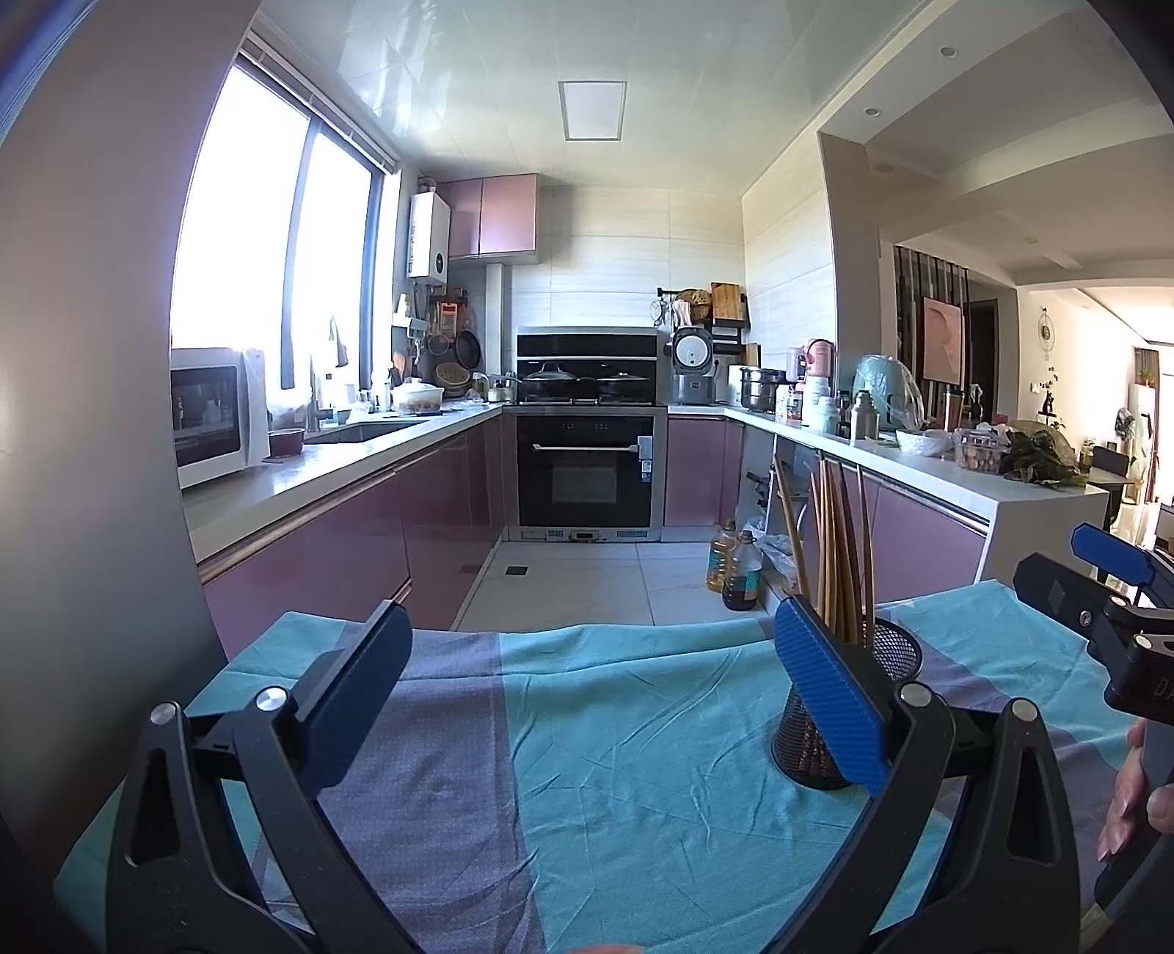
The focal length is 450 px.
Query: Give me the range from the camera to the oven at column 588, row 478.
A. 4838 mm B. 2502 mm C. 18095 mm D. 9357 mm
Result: B
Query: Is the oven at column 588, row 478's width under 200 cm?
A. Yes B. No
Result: A
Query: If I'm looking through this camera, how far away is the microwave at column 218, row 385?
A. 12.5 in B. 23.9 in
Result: B
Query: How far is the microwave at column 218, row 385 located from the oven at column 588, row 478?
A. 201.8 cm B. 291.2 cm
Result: A
